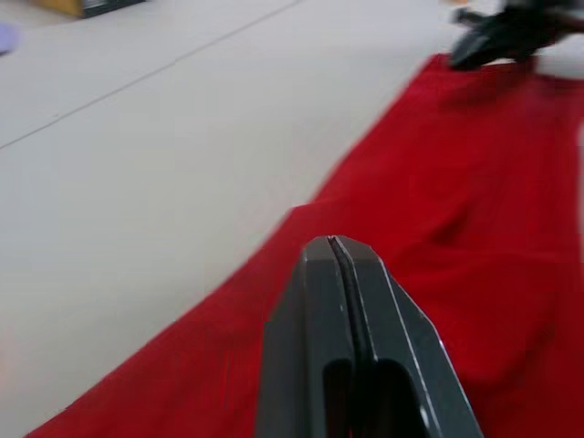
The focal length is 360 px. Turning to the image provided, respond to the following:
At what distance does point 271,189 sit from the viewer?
0.234 m

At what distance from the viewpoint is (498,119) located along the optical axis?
257mm

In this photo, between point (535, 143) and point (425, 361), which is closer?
point (425, 361)

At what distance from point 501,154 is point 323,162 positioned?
0.114 meters

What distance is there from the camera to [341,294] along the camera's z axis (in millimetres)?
67

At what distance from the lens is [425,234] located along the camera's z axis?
17.0 cm

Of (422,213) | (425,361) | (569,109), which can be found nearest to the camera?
(425,361)

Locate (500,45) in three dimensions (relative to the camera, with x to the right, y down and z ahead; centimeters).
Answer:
(17.8, -14.8, 30.3)

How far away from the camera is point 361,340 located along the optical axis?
2.38 inches

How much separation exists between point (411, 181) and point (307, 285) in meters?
0.160

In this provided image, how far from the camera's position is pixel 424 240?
0.548 feet

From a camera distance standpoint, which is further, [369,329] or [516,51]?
[516,51]

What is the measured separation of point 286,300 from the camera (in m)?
0.069

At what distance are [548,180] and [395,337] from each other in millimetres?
206

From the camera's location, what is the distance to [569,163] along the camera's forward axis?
22.3 centimetres

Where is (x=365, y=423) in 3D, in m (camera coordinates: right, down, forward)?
(0.013, 0.036, 0.063)

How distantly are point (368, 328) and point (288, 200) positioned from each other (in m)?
0.167

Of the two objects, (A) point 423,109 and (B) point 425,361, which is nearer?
(B) point 425,361

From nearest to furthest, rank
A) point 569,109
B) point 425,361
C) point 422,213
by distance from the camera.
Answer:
point 425,361 < point 422,213 < point 569,109

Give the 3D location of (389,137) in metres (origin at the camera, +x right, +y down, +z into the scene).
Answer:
(0.069, -0.057, 0.252)

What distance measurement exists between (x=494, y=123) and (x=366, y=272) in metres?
0.238

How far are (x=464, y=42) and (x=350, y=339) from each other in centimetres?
34.4

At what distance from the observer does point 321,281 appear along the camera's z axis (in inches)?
2.71
